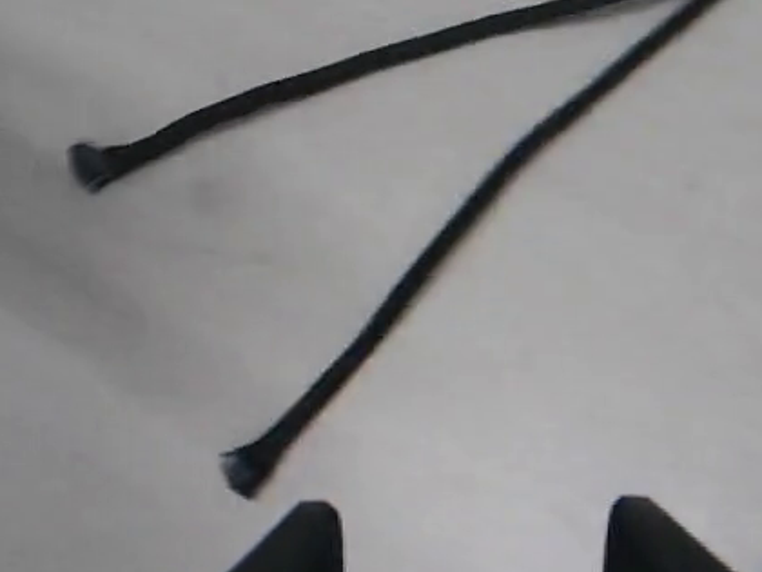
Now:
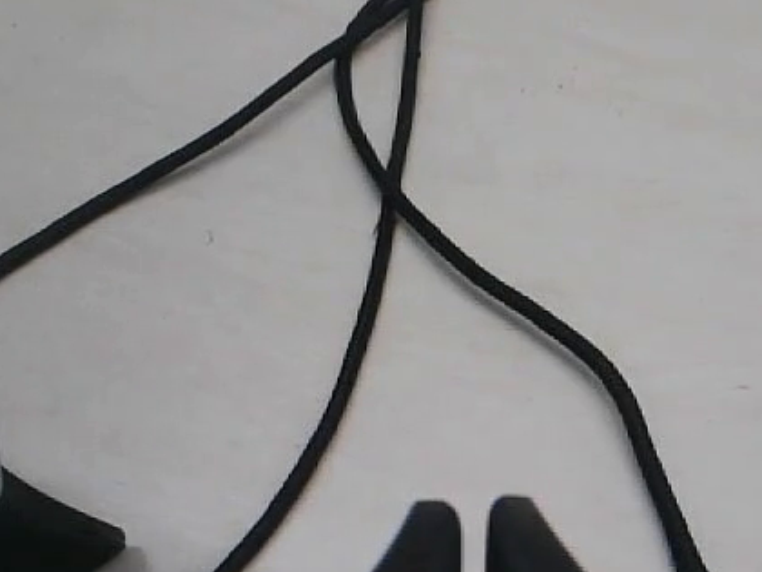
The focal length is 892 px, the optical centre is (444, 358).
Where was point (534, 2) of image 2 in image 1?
out of view
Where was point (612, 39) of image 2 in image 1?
out of view
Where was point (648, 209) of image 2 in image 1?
out of view
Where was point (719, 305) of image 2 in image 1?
out of view
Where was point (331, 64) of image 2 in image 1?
out of view
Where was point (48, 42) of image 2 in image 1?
out of view
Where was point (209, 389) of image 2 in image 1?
[718, 343]
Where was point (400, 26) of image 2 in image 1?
out of view
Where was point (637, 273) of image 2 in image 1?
out of view
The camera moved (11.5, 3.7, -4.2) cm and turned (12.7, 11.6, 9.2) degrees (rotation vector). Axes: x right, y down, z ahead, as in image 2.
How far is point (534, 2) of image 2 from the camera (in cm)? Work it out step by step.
Match in image 1: out of view, so can't triangulate
Depth ~ 43.2 cm
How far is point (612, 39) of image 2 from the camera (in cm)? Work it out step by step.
Match in image 1: out of view, so can't triangulate
Depth ~ 41.7 cm
